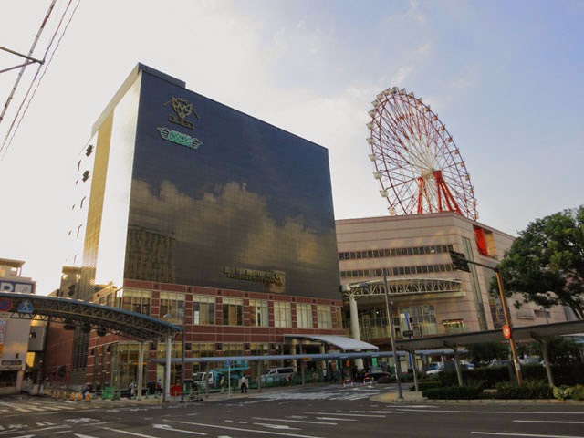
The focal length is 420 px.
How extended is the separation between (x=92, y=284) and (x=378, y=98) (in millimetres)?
58191

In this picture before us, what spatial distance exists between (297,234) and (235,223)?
13.8 meters

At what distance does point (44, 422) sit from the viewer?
23.9 meters

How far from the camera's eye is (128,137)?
211 ft

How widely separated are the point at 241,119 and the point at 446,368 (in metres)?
56.4

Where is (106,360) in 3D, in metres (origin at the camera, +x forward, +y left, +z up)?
(54.97, 24.33, -18.59)

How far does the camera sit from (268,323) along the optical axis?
220 ft

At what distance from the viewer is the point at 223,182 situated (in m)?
69.1

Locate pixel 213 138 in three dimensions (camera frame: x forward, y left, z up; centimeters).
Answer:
(7038, 1324, 1354)

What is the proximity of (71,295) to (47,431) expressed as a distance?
6380 centimetres

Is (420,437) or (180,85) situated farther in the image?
(180,85)

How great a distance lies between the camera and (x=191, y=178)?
213 ft

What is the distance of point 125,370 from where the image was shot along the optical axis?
171 feet

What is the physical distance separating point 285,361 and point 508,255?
39.3m

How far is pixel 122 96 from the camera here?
72750mm

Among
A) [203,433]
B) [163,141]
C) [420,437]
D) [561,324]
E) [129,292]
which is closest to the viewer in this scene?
[420,437]

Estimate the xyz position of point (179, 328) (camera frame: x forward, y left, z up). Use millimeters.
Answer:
(41000, 11011, -10654)

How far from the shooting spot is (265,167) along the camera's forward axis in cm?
7681

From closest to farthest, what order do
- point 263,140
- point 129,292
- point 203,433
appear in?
point 203,433 → point 129,292 → point 263,140

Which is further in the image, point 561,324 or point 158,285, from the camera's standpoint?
point 158,285

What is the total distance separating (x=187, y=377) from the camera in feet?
183

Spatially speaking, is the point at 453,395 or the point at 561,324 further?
the point at 453,395

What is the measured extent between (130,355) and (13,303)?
71.6 ft
